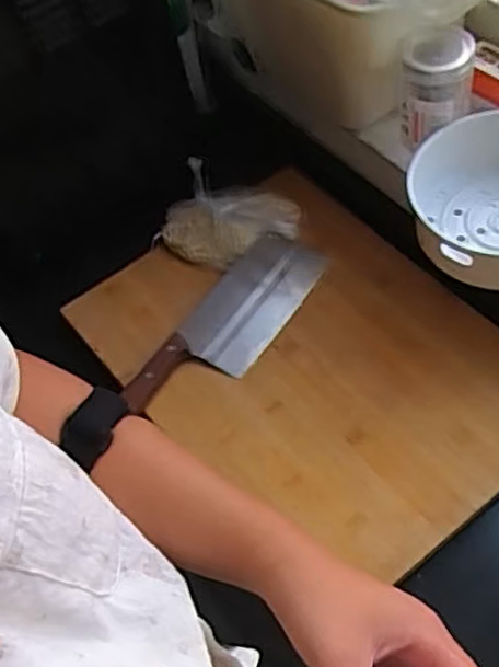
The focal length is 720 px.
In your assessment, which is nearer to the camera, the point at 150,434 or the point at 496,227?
the point at 150,434

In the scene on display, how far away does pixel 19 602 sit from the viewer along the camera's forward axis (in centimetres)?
28.2

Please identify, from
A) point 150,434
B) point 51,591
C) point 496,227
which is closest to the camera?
point 51,591

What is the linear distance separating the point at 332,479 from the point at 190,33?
1.898 ft

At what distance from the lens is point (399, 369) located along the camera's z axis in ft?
2.453

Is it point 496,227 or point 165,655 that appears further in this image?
point 496,227

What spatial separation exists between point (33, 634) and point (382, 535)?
0.419 metres

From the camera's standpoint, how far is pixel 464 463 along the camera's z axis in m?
0.672

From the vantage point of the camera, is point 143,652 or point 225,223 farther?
point 225,223

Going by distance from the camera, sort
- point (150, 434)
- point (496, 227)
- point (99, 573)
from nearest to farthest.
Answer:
point (99, 573) < point (150, 434) < point (496, 227)

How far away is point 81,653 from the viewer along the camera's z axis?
0.300m

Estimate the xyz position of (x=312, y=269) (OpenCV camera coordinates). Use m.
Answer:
(0.075, -0.072, 0.854)

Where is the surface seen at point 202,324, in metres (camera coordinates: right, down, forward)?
(-0.050, -0.007, 0.815)

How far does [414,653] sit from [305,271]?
556mm

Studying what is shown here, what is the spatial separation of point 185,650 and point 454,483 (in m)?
0.400

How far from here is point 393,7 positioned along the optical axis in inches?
26.91

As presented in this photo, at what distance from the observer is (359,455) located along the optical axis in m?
0.701

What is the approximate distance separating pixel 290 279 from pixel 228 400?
173mm

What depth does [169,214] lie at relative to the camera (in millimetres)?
933

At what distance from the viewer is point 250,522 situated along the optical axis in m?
0.392

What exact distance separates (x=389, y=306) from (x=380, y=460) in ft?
0.633

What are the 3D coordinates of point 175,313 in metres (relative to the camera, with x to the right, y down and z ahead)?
(-0.082, -0.020, 0.838)

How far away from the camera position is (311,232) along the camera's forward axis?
0.872 metres
